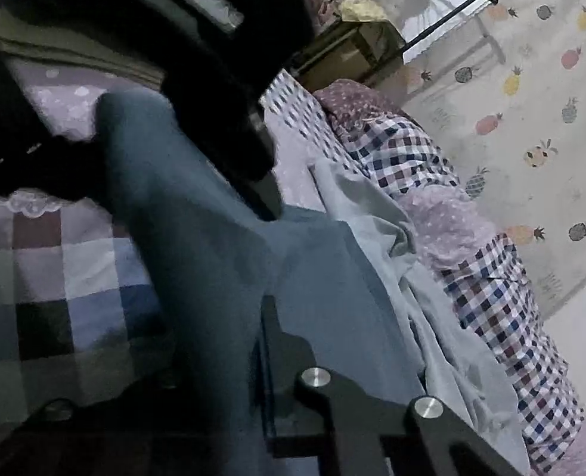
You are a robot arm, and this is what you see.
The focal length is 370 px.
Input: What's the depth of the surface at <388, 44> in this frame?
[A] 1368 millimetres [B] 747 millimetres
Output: A
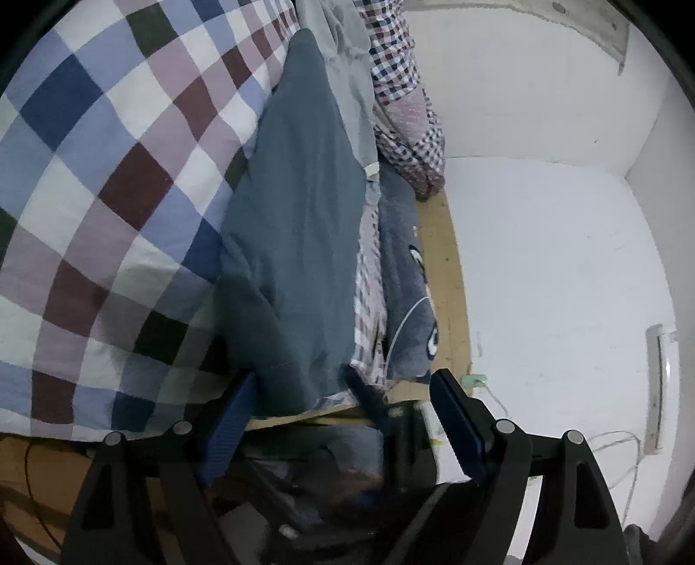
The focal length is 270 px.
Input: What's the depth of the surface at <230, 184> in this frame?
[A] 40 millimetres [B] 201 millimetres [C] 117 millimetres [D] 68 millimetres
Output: C
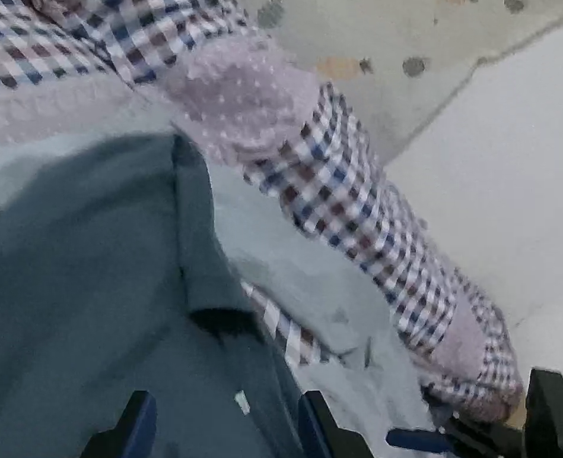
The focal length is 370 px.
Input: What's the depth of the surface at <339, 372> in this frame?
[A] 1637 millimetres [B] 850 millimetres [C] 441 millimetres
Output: C
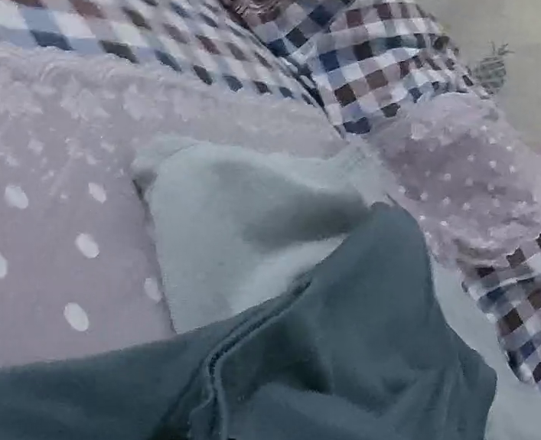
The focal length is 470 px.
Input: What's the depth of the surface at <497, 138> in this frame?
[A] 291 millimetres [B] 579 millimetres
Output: B
